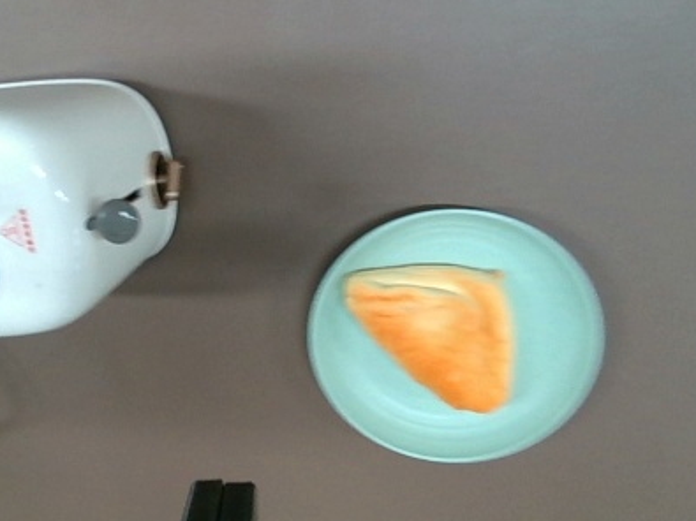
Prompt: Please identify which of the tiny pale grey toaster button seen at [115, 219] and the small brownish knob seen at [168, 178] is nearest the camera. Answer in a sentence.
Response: The nearer to the camera, of the tiny pale grey toaster button seen at [115, 219] and the small brownish knob seen at [168, 178], is the tiny pale grey toaster button.

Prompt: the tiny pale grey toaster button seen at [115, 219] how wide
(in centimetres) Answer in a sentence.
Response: The physical width of the tiny pale grey toaster button seen at [115, 219] comes out to 2.3cm.

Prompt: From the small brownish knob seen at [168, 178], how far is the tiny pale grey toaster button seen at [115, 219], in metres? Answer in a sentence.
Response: The segment joining the small brownish knob seen at [168, 178] and the tiny pale grey toaster button seen at [115, 219] has a length of 0.108m.

